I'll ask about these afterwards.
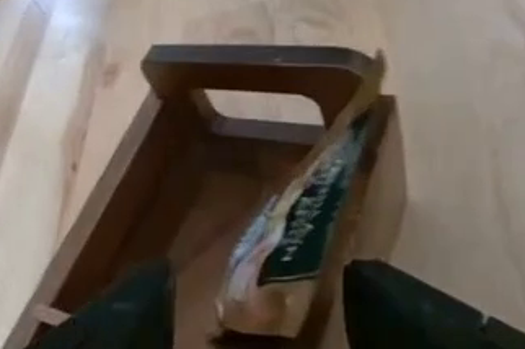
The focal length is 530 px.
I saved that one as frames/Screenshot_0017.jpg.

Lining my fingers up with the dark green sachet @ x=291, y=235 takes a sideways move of six millimetres to the right.
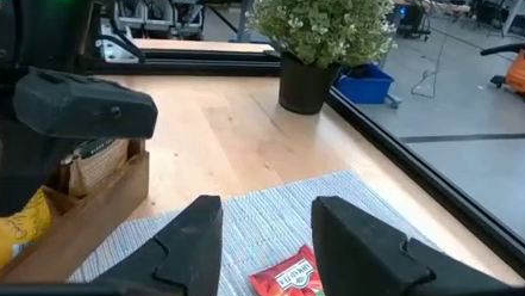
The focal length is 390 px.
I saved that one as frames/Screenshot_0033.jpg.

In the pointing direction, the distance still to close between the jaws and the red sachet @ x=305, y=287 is one hundred thirty-one millimetres.
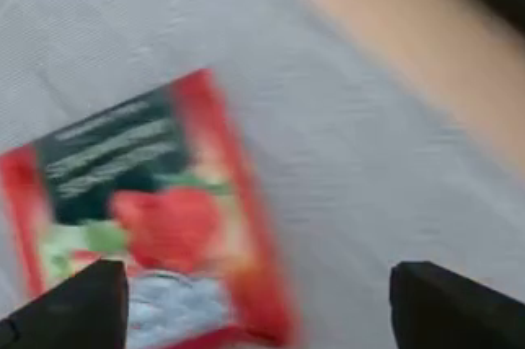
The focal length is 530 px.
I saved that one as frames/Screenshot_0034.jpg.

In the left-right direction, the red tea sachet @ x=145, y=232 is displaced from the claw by twenty-six millimetres to the left.
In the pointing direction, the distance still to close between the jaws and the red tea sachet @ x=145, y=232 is twenty-three millimetres.
